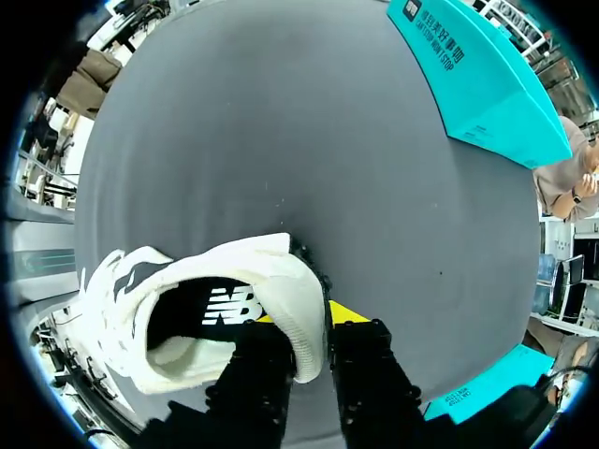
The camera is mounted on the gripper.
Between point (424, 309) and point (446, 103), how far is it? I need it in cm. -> 26.3 cm.
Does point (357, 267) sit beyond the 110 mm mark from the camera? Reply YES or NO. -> YES.
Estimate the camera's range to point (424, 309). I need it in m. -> 0.187 m.
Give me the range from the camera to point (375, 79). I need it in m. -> 0.190 m.
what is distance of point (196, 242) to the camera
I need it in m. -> 0.173 m.
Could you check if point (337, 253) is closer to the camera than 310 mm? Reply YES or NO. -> YES.
